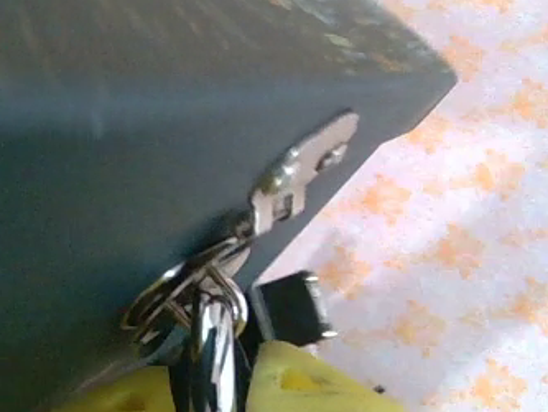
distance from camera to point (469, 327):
27.7 inches
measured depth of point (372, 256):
28.6 inches
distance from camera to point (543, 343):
27.3 inches
